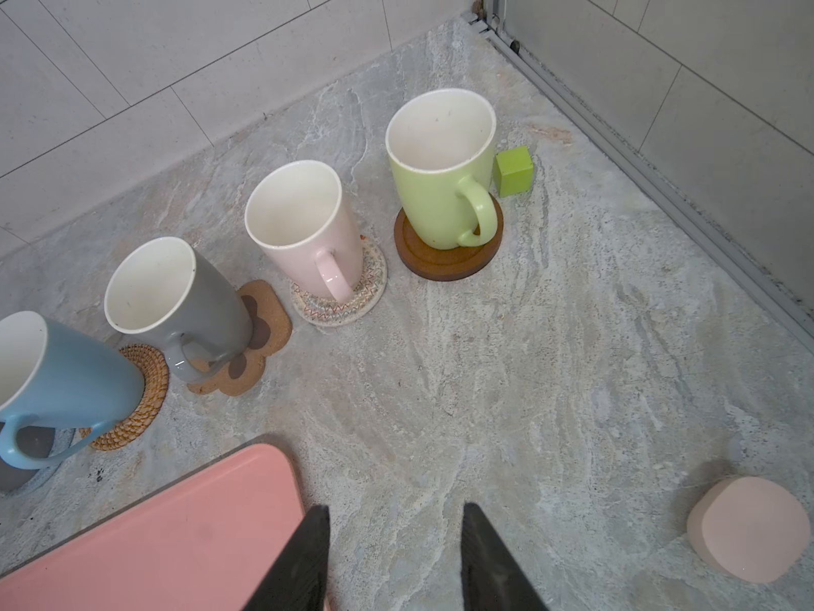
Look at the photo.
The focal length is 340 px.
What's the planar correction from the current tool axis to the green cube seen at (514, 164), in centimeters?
Right: 11.9 centimeters and up: 6.9 centimeters
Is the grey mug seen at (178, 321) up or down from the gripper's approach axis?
Down
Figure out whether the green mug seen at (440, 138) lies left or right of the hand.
Right
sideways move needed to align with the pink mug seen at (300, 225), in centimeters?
Left: 8.5 centimeters
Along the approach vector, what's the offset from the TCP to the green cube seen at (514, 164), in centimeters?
30.1 centimeters
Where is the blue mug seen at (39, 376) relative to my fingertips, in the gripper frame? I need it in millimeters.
Left: 270 millimeters, down: 62 millimeters and forward: 154 millimeters
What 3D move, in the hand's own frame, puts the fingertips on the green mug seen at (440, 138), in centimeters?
Right: 4.1 centimeters, up: 9.0 centimeters and forward: 27.1 centimeters
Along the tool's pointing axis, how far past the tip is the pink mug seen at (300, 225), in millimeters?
256 millimeters
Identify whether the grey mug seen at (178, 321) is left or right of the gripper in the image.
Left
